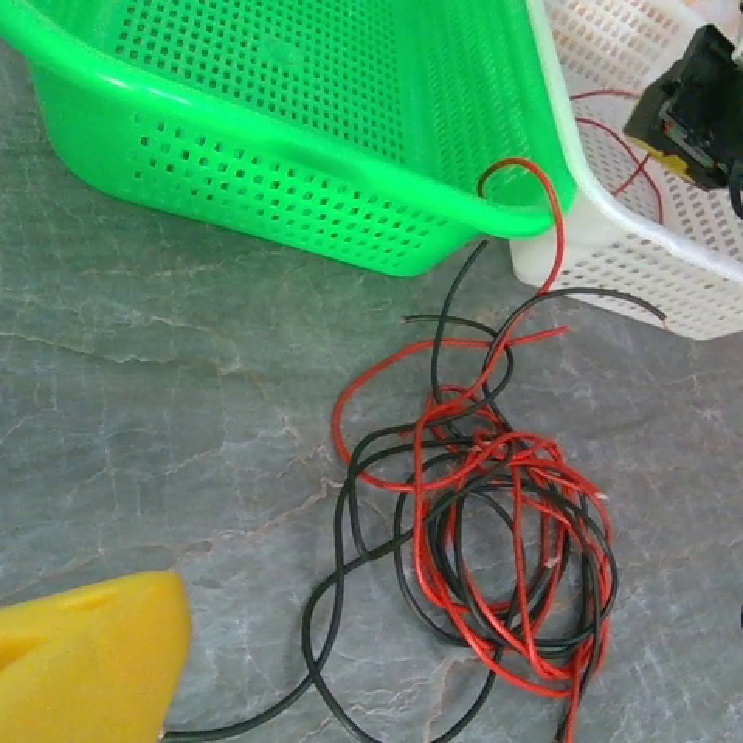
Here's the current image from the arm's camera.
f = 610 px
Query: One statement says the green plastic basket at (160,93) is right of the image centre; another says it is left. Which should be rejected, the second or the first?
A) the first
B) the second
Result: A) the first
Query: When adding a border on one side to centre the green plastic basket at (160,93), which side is left without a border, right or left?
A) left
B) right
Result: B) right
Query: After a quarter turn to the right, which edge would the white basket at (722,275) be closer to, the bottom or top?
A) bottom
B) top
Result: A) bottom
